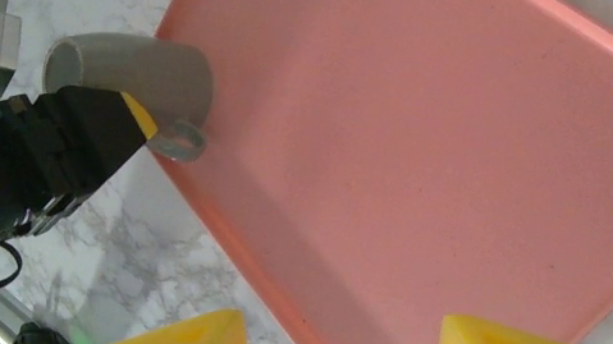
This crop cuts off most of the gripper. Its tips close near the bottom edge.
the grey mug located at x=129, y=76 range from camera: 14.1 inches
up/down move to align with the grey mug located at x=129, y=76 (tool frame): Down by 1.4 inches
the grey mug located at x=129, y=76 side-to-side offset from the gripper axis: Left by 6.0 inches
